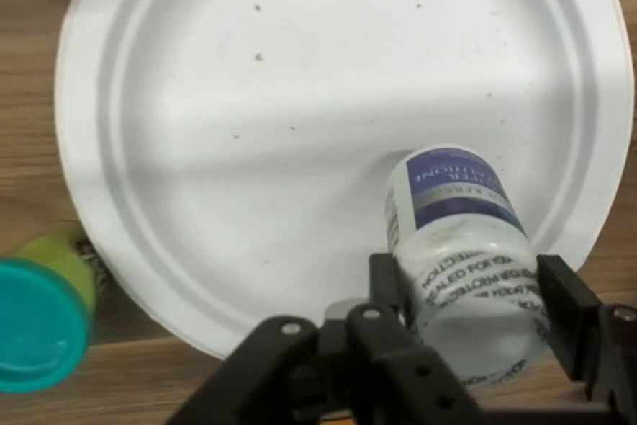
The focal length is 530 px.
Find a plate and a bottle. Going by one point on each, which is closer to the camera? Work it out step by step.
Plate: pixel (325, 82), depth: about 21.1 cm
Bottle: pixel (464, 258), depth: about 14.3 cm
Depths: 14.3 < 21.1
Answer: bottle
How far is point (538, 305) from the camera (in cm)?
14.1
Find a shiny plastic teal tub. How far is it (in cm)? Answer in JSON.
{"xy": [9, 323], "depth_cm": 18.3}
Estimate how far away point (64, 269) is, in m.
0.188
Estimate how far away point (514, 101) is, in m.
0.220
